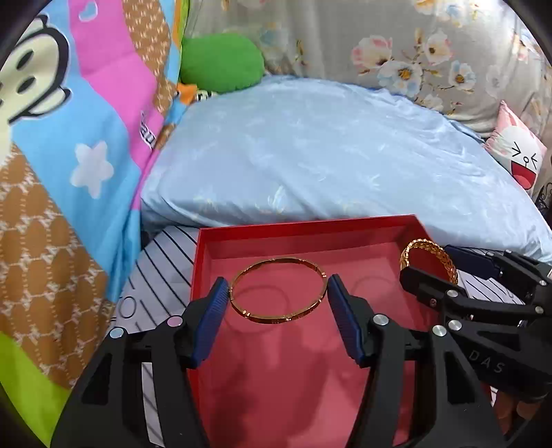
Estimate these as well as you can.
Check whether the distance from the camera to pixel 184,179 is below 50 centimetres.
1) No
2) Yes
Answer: 2
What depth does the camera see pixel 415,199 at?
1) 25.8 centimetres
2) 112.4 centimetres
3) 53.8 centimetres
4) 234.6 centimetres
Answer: 1
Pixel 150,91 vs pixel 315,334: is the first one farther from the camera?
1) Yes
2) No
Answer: 1
